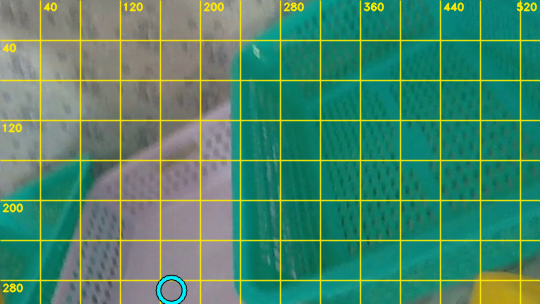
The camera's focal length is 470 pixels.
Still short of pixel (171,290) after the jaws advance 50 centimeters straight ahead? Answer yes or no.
no
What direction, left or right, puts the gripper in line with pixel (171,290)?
The side of the gripper that pixel (171,290) is on is the left.
